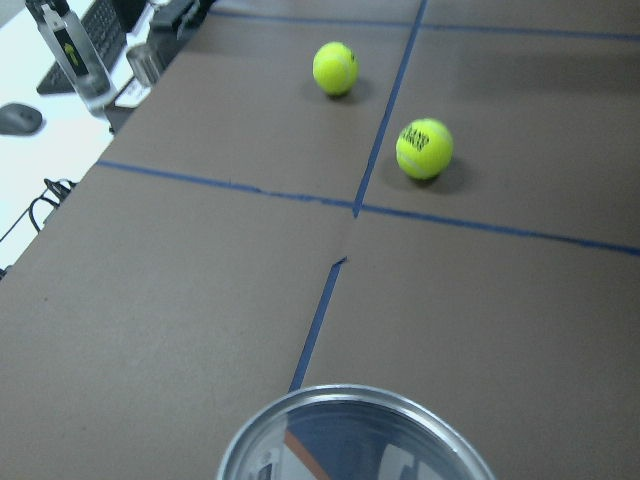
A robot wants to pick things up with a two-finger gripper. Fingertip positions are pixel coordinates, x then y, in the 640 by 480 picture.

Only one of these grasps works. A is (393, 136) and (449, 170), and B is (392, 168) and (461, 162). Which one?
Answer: A

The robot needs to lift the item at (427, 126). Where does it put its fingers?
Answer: [[390, 155], [457, 146]]

